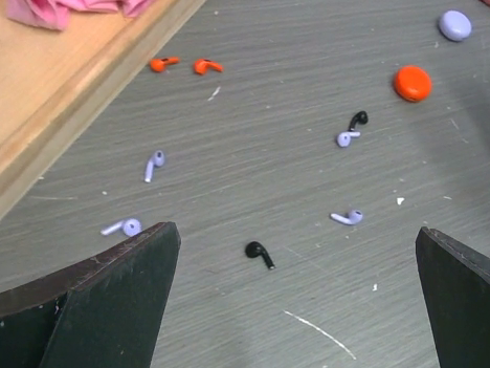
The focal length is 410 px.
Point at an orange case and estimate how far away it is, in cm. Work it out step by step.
Location: (413, 82)
Edges: (398, 69), (425, 97)
Size in the image = √((425 − 398)² + (97 − 69)²) = 39 px
Actual size ≈ 5.0 cm
Depth = focal length × actual size / size in the image = 410 × 5.0 / 39 = 52.6 cm
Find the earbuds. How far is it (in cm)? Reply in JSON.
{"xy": [349, 219], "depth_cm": 43.1}
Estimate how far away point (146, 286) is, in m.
0.120
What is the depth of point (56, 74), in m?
0.408
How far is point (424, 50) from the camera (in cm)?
58.4
